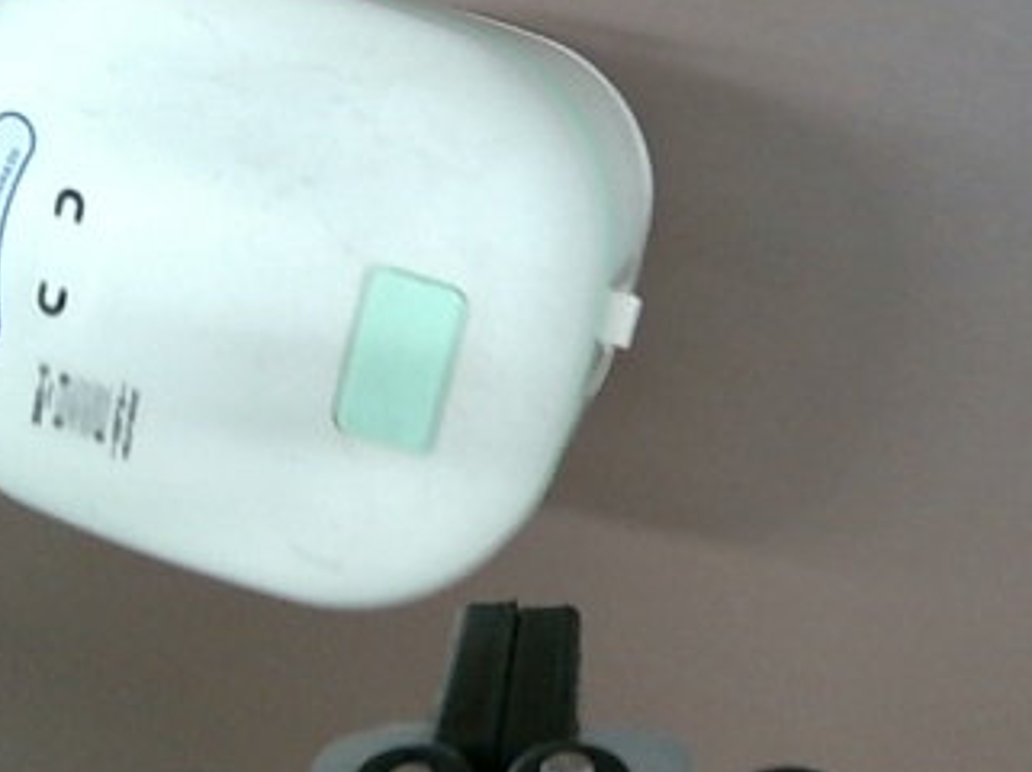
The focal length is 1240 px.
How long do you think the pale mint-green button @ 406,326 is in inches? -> ~1.7 in
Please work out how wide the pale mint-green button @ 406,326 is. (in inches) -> ~1.0 in
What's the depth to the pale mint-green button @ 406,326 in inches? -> ~12.2 in
